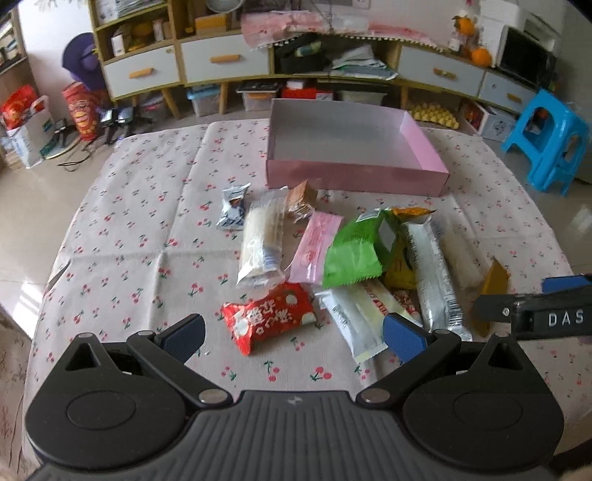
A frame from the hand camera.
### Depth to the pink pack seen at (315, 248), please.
Approximately 254 millimeters.

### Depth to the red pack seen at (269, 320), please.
Approximately 225 millimeters.

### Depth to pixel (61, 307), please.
Approximately 242 millimeters.

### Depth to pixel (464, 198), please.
Approximately 360 millimeters.

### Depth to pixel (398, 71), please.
Approximately 943 millimeters.

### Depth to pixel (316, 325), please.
Approximately 243 millimeters.

